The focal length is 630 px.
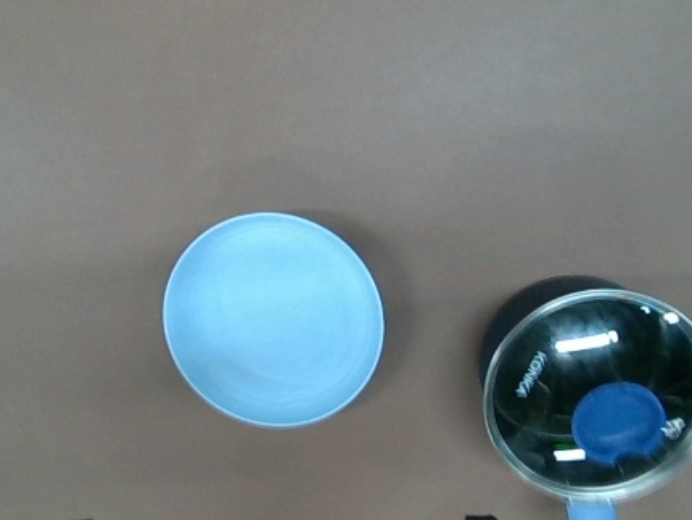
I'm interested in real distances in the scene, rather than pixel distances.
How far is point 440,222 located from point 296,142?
5.58 inches

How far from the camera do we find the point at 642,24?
1.657 ft

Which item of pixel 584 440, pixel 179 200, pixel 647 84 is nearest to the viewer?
pixel 584 440

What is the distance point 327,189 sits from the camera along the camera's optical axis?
550 millimetres

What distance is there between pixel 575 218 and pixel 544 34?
0.15 m

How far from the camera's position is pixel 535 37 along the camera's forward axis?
1.681 feet

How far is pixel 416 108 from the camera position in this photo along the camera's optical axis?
20.90 inches

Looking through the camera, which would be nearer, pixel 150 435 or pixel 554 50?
pixel 554 50

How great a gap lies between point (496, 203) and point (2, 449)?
545 millimetres

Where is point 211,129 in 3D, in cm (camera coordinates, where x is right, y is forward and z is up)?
(-11.8, 54.8, 11.3)

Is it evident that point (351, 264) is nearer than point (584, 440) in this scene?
No

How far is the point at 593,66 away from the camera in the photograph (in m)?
0.51

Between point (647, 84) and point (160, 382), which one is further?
point (160, 382)

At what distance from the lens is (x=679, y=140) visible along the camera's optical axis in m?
0.52

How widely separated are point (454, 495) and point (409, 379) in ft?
0.41

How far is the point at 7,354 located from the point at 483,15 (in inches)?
21.07

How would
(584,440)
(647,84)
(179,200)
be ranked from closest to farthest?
(584,440)
(647,84)
(179,200)

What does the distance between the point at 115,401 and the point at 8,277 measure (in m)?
0.16

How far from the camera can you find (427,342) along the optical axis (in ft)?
1.85

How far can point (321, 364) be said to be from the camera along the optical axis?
57.0 cm

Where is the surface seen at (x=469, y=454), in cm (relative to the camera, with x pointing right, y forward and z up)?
(11.5, 57.7, -18.3)

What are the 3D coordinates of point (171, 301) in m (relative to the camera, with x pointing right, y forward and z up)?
(-0.158, 0.557, -0.038)

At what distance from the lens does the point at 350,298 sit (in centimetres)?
55.9
